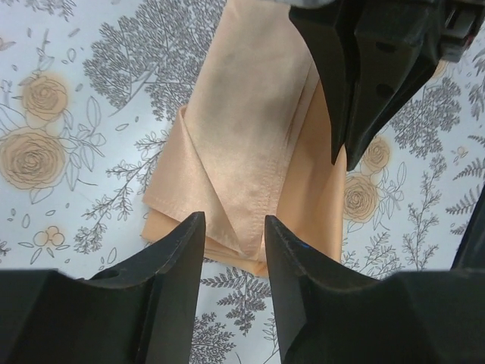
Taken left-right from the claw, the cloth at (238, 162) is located 0.2cm right.
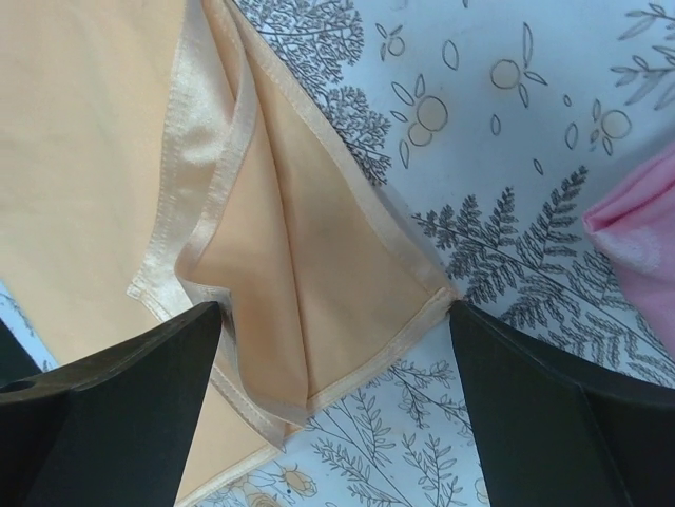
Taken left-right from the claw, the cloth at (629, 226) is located 7.8cm right.
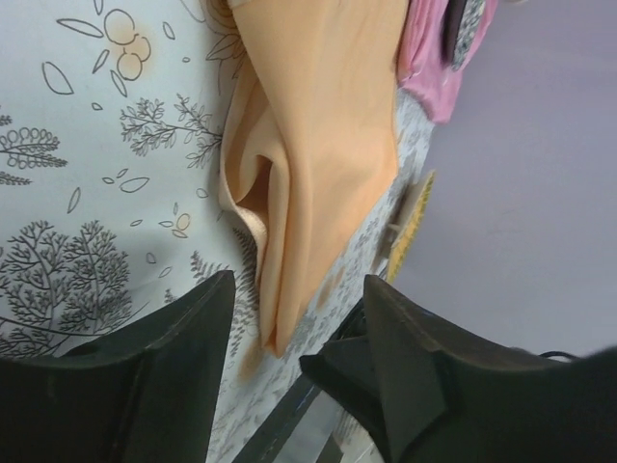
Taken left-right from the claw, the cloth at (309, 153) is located 0.5cm right.
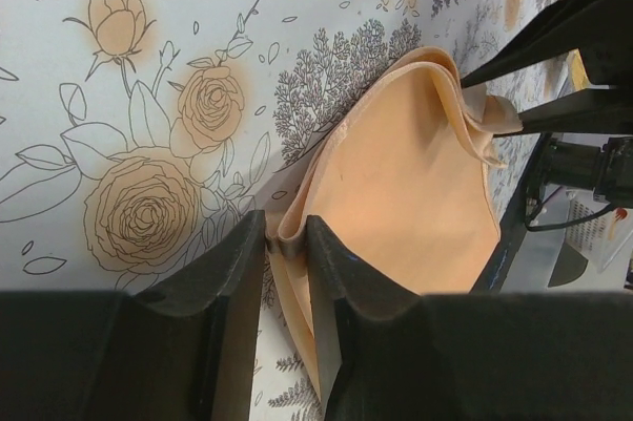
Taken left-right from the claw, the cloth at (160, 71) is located 3.6cm left.
